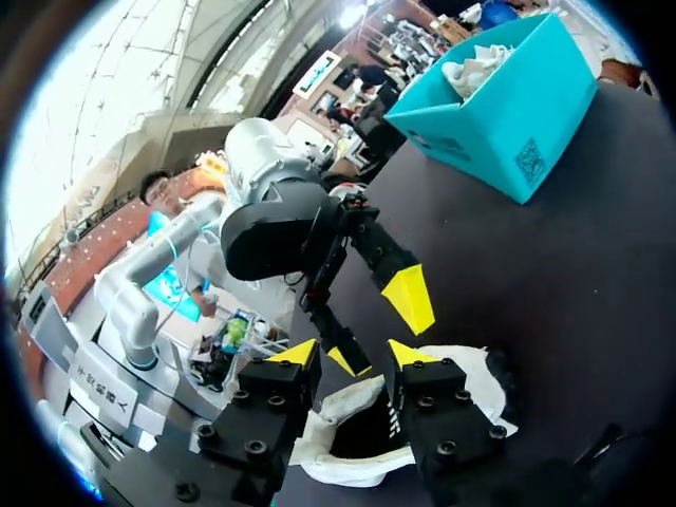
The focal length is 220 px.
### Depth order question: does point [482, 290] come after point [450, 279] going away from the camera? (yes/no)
No.

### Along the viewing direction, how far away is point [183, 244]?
0.487 meters.

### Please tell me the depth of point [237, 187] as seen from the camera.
0.237 meters.

